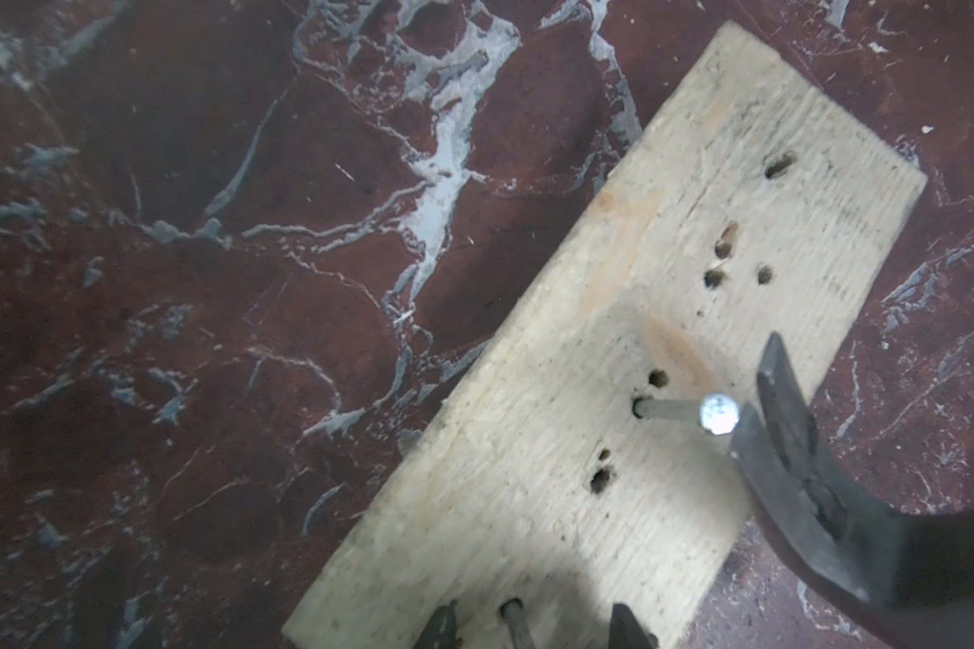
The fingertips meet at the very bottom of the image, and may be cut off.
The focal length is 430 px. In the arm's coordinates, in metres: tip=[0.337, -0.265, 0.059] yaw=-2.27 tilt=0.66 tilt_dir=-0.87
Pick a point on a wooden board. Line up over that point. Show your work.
Wooden board: pixel (488, 523)
Where the gripper would land: (532, 622)
Offset right in the picture ≈ -0.010 m
Offset up in the picture ≈ 0.019 m
Picture right, in the arm's axes = (cos(yaw), sin(yaw)) = (cos(-2.27), sin(-2.27)) = (-0.644, -0.765)
Picture up, in the arm's axes = (-sin(yaw), cos(yaw)) = (0.765, -0.644)
Move = offset right × picture right + offset up × picture up = -0.010 × (-0.644, -0.765) + 0.019 × (0.765, -0.644) = (0.021, -0.005) m
New position = tip + move = (0.337, -0.265) + (0.021, -0.005) = (0.358, -0.270) m
Length of the move = √(0.021² + (-0.005)²) = 0.022 m
Lined up before the move (within 0.02 m)? 0.022 ≥ 0.02, so no
